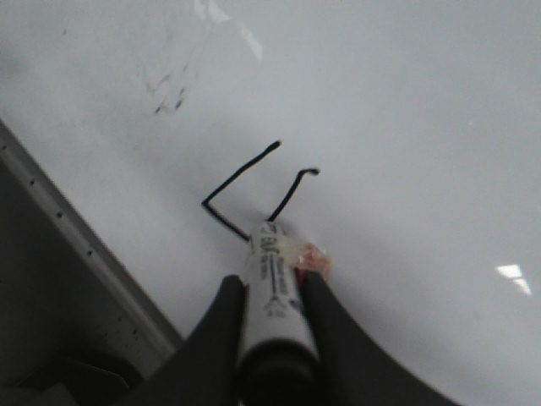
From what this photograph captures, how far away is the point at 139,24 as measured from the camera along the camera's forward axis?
0.216 metres

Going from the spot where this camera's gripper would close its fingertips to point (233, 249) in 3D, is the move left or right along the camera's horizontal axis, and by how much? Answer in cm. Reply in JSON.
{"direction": "left", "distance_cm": 2.1}

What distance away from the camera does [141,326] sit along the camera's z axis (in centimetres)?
23.6

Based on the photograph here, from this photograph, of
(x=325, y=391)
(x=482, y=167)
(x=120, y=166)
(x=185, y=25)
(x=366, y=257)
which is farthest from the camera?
(x=120, y=166)

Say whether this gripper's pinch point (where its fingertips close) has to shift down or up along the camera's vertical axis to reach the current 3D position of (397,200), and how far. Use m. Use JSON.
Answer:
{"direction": "up", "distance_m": 0.029}

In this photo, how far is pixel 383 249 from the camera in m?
0.177

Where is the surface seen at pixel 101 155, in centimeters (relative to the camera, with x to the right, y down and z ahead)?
(-10.0, -2.3, 24.0)

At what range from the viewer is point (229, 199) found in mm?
207

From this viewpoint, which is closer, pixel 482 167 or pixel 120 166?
pixel 482 167

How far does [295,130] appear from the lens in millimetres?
187

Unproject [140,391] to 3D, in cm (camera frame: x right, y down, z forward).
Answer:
(-2.1, 3.0, 6.5)

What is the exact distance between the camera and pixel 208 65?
0.202 m

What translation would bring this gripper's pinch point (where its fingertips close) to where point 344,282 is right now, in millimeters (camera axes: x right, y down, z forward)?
(31, 8, 70)

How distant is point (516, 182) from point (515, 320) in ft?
0.175

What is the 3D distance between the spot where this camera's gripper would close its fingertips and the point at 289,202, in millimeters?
81

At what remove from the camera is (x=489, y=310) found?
163 millimetres

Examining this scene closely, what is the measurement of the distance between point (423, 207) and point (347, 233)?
1.35 inches

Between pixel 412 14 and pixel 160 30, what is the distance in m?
0.123

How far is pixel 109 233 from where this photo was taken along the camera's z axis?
24.7 cm

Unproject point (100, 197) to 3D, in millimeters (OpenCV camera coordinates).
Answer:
(-103, 2, 246)

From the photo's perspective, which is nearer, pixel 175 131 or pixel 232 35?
pixel 232 35

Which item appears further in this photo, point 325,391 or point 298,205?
point 298,205

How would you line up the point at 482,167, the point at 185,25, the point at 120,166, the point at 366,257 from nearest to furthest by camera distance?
the point at 482,167, the point at 366,257, the point at 185,25, the point at 120,166

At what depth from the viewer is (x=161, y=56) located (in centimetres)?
21.2

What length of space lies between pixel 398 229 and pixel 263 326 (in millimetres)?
109

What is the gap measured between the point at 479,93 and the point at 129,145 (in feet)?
0.569

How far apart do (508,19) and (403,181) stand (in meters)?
0.067
